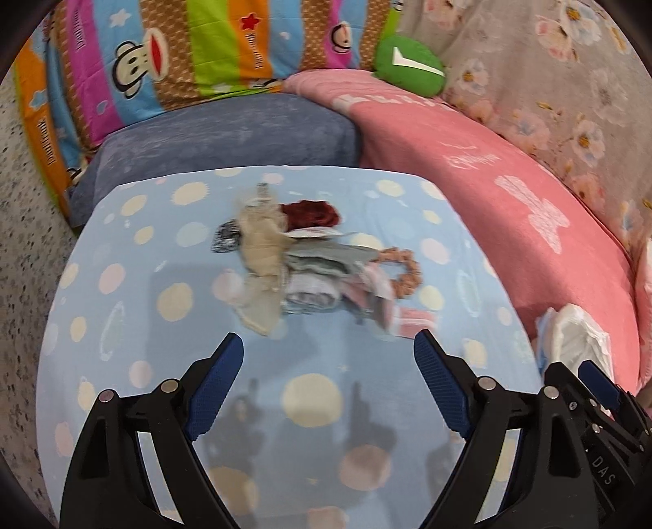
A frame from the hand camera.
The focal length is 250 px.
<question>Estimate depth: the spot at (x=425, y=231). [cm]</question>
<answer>about 36.2 cm</answer>
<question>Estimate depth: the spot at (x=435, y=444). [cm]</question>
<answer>about 17.9 cm</answer>
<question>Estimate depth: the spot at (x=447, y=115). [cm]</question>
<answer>about 74.6 cm</answer>
